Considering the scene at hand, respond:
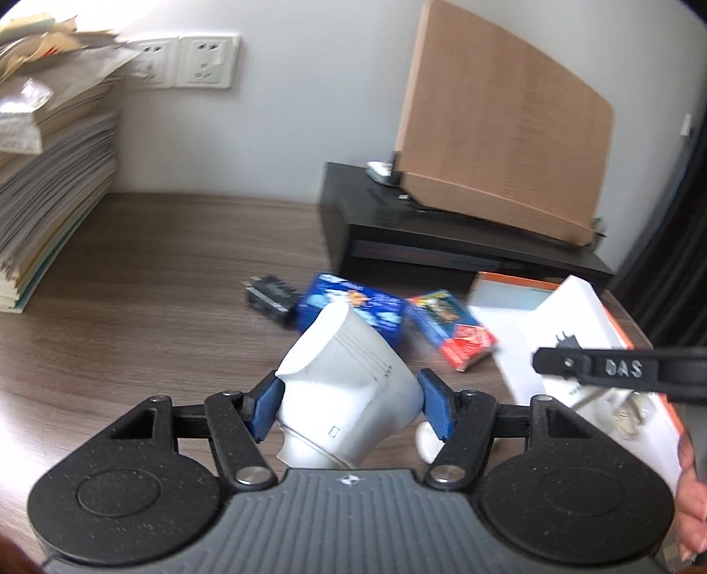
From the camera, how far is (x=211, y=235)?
37.4 centimetres

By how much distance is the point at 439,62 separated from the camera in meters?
0.299

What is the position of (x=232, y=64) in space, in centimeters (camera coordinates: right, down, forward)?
(-16.1, -32.3, 34.0)

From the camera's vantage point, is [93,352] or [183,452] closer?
[183,452]

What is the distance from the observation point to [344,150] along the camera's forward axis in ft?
1.512

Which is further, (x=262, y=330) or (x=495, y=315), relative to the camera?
(x=495, y=315)

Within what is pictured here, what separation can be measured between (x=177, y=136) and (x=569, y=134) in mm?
588

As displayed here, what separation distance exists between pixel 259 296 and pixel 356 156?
11.78 inches

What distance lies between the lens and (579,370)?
0.467 feet

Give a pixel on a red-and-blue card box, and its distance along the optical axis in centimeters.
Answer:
(452,333), 30.8 centimeters

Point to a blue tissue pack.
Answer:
[357, 305]

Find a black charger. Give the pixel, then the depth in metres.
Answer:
(269, 297), 0.284 metres

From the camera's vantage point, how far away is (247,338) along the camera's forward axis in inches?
10.61

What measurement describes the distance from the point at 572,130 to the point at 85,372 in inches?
25.95

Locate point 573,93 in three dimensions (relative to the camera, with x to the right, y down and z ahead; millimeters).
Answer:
(338, -317, 338)

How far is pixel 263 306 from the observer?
0.942ft

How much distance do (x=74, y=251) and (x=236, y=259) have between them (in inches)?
8.51

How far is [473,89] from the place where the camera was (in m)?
0.321

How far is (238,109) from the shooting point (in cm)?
38.9

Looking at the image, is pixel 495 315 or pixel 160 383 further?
pixel 495 315
